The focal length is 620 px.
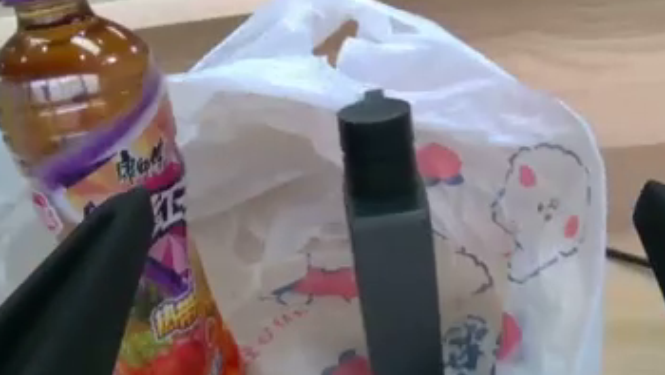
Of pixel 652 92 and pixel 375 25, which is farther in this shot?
pixel 652 92

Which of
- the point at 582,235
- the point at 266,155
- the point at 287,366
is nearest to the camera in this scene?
the point at 582,235

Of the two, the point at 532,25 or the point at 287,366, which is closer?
the point at 287,366

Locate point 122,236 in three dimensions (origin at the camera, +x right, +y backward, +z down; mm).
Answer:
(-35, -104, 8)

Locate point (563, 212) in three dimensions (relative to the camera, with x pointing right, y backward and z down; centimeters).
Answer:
(9.9, -26.4, 1.1)

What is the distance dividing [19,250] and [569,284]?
0.788ft

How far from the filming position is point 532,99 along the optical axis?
0.958 ft

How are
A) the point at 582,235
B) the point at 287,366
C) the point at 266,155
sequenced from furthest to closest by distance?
the point at 266,155
the point at 287,366
the point at 582,235

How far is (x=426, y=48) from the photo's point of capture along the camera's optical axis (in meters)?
0.308

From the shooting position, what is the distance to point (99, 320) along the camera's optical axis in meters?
0.093

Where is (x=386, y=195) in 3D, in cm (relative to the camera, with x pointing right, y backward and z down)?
(2.2, -25.8, 0.4)

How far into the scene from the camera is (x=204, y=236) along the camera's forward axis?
0.428 metres

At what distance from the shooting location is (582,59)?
1.567 feet

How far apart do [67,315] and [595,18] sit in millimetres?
465

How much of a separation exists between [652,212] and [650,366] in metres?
0.210

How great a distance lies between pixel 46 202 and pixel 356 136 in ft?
0.388

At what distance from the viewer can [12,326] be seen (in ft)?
0.272

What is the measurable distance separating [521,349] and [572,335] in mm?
22

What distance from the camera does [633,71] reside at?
0.476 metres

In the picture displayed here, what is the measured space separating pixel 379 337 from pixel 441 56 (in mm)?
139

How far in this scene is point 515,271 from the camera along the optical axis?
0.931 feet

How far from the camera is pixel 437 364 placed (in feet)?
0.919
